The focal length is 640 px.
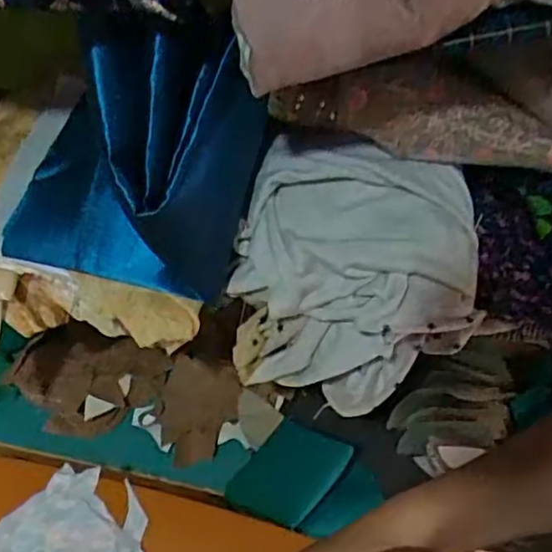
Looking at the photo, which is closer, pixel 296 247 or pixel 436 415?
pixel 296 247

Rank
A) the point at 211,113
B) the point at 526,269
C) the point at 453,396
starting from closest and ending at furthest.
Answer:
1. the point at 211,113
2. the point at 526,269
3. the point at 453,396

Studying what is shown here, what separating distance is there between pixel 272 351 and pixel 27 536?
10.68 inches

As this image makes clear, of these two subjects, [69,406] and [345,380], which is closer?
[345,380]

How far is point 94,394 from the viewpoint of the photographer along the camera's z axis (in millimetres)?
725

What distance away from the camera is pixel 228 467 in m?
0.690

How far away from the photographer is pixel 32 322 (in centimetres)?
55.0

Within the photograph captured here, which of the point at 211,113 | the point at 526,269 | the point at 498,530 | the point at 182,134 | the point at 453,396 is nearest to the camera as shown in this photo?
the point at 498,530

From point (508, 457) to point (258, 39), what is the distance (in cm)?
27.5

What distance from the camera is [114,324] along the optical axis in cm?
52.8

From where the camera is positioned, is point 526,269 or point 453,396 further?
point 453,396

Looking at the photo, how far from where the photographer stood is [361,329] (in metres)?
0.473

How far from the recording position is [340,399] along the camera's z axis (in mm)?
539

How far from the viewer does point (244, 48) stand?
362mm

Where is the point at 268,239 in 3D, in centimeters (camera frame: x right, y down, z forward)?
(-0.6, -2.7, 49.8)

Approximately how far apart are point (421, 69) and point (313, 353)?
219 millimetres

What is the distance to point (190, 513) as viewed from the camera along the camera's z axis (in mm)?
555

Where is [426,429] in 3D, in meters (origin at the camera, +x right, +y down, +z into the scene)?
(0.165, 0.169, 0.697)

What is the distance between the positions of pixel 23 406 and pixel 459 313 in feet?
1.684

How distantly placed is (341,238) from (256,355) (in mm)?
130

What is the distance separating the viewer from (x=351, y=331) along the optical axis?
486 mm

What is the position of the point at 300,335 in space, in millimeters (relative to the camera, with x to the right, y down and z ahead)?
(19, 48, 507)

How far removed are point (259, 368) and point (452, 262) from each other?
6.92 inches
